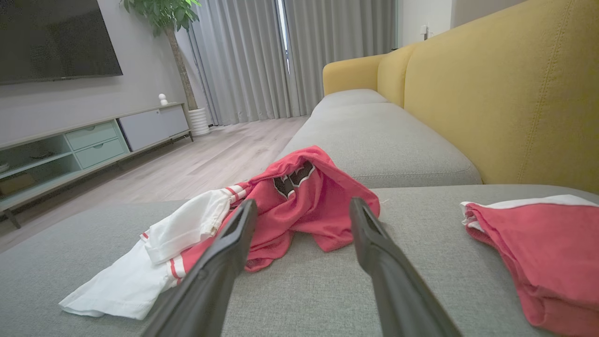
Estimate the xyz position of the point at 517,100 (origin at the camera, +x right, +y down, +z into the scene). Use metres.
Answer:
(0.433, -0.172, 0.441)

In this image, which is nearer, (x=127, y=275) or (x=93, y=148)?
(x=127, y=275)

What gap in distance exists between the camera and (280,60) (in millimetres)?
3335

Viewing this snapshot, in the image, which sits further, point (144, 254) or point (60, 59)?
point (60, 59)

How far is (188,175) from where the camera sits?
177.7 centimetres

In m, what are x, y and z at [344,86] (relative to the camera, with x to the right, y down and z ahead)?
(0.490, -1.114, 2.547)

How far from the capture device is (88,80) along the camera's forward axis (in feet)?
6.711

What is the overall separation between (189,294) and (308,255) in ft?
0.684

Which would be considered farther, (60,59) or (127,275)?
(60,59)

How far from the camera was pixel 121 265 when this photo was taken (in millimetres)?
292

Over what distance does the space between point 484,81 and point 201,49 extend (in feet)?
12.870

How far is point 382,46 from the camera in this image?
3.028 metres

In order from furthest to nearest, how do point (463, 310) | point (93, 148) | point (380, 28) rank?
point (380, 28) > point (93, 148) > point (463, 310)

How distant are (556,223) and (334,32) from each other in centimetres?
354.9

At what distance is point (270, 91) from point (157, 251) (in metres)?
3.629

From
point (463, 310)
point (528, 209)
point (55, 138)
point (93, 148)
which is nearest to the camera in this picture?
point (463, 310)

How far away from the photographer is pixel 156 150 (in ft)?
9.213

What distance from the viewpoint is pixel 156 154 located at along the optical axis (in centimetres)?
262.2

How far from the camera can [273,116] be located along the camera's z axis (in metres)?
3.713

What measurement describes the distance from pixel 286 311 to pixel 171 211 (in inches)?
13.18

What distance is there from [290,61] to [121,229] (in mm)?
3481

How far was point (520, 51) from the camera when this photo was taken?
1.406 ft

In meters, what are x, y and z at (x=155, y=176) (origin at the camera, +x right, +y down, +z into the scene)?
(-1.193, -0.089, 1.896)
